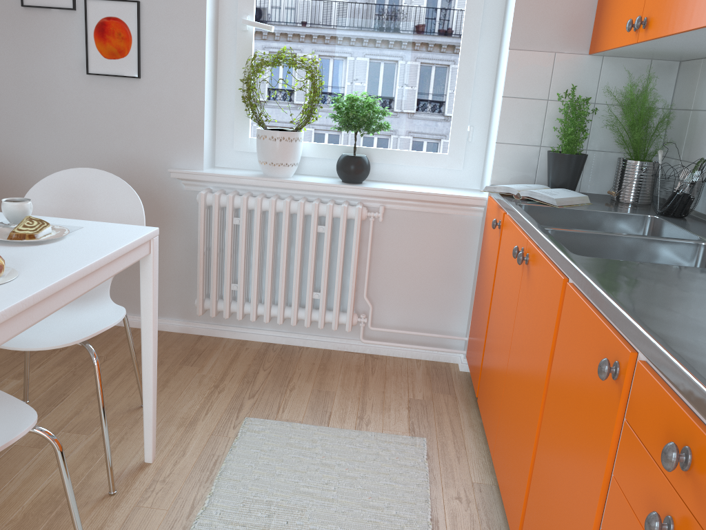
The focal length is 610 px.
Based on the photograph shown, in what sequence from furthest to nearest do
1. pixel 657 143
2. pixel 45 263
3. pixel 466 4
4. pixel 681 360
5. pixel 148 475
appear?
pixel 466 4
pixel 657 143
pixel 148 475
pixel 45 263
pixel 681 360

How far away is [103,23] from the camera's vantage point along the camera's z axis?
106 inches

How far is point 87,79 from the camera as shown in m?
2.76

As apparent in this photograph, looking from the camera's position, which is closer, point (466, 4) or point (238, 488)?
point (238, 488)

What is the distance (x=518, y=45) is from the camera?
2.46 metres

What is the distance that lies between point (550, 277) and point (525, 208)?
0.68m

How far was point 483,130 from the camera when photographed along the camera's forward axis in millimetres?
2813

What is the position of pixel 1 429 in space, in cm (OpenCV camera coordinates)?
(-69, 35, 126)

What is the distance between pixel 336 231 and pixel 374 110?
0.57 m

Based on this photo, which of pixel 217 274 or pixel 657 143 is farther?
pixel 217 274

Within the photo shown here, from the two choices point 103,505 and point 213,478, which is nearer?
point 103,505

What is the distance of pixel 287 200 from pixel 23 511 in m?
1.51

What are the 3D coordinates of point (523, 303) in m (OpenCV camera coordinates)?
(0.55, 0.13, 1.78)

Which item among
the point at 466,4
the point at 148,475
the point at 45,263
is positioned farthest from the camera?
the point at 466,4

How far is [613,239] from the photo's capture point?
1.76m

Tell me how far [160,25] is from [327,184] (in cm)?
101

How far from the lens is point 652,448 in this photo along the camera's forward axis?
89cm

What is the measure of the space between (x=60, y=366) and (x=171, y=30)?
59.8 inches

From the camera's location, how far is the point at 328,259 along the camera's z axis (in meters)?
2.72

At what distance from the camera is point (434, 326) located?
2883 mm

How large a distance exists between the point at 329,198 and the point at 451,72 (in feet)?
2.58

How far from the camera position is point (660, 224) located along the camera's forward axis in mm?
2062

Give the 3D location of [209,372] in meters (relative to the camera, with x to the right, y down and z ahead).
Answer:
(-0.53, 0.49, 2.62)
